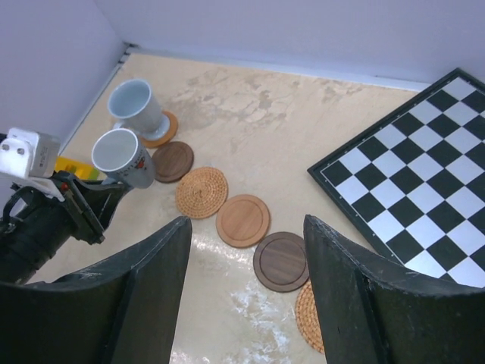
How far from the tips of my gripper is the grey-white cup at (120, 155) in centimeters? Return JSON.
Answer: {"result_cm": 35.7}
Which way must you shift to be aligned with the woven coaster at (201, 192): left or right? Return JSON.
Answer: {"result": "left"}
Distance, please: fingertips to the smooth wooden coaster at (243, 218). [centimeters] Return JSON.
Answer: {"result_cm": 33.9}
How far in front of the end effector tip, along its axis, is the woven coaster at (201, 192) in centimeters? Return JSON.
Answer: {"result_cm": 24.5}
